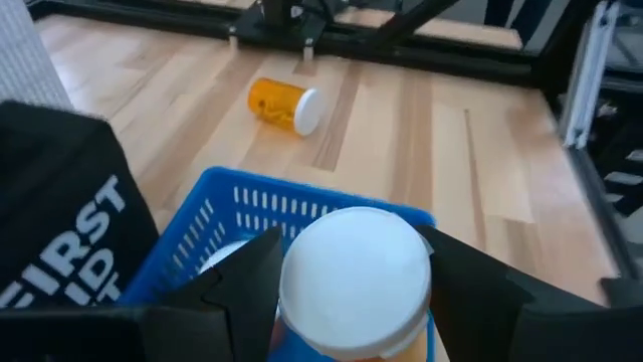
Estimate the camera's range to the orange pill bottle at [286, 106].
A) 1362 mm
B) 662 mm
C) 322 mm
C)
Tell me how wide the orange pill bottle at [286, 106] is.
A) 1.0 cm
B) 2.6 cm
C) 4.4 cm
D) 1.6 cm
C)
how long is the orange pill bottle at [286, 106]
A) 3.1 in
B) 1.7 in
A)
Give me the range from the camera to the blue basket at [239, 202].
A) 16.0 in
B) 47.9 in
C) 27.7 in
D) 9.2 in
D)
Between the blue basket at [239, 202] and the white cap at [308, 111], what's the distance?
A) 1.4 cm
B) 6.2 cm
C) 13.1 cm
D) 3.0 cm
C)
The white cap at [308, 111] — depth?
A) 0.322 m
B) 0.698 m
A)
